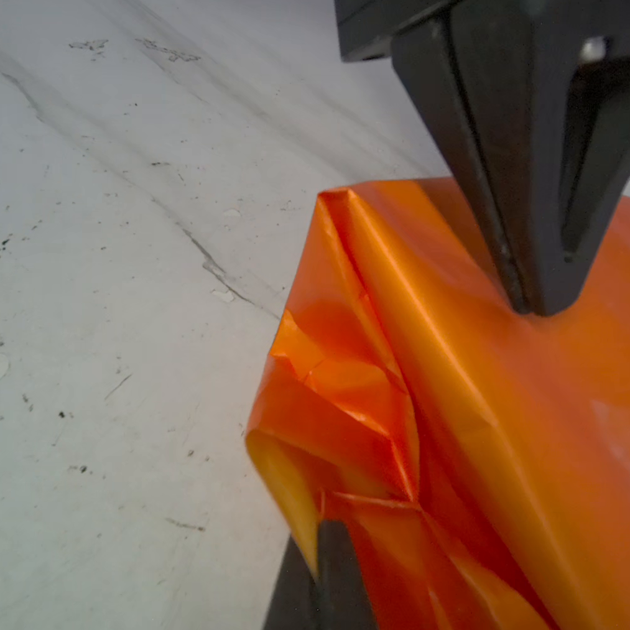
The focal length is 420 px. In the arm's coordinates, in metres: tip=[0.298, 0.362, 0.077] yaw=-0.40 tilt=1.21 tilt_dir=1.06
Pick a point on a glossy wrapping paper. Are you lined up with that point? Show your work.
Glossy wrapping paper: pixel (579, 477)
Spot straight below the gripper: (265, 595)
Gap right in the picture ≈ 0.059 m
Gap up in the picture ≈ 0.013 m
Picture right, in the arm's axes = (cos(yaw), sin(yaw)) = (cos(-0.40), sin(-0.40)) = (0.921, -0.389)
Picture up, in the arm's axes = (-sin(yaw), cos(yaw)) = (0.389, 0.921)
Move = gap right * picture right + gap up * picture up = 0.059 * (0.921, -0.389) + 0.013 * (0.389, 0.921) = (0.059, -0.011) m
Target = tip + move = (0.298, 0.362) + (0.059, -0.011) = (0.357, 0.351) m
Length of the move = sqrt(0.059^2 + (-0.011)^2) = 0.060 m
Lined up (within 0.02 m)? 0.060 >= 0.02, so no
